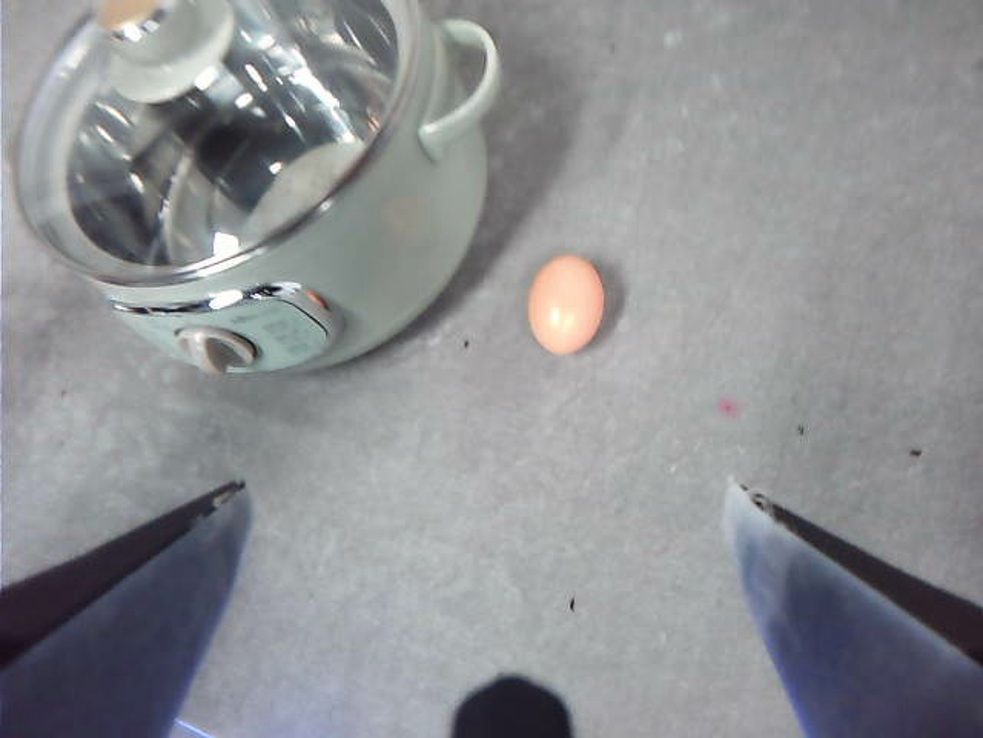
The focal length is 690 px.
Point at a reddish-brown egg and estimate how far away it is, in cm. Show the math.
Location: (564, 303)
Endpoints: (566, 255), (566, 354)
Apparent size = 354 - 255 = 99 px
Real size ≈ 5.6 cm
Distance from the camera = focal length · real size / apparent size = 690 · 5.6 / 99 = 39.0 cm
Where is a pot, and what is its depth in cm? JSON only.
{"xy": [307, 245], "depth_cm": 32.1}
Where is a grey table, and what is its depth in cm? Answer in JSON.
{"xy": [691, 183], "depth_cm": 41.8}
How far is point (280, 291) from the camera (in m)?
0.33
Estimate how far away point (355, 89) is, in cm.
43.4
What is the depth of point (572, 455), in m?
0.38
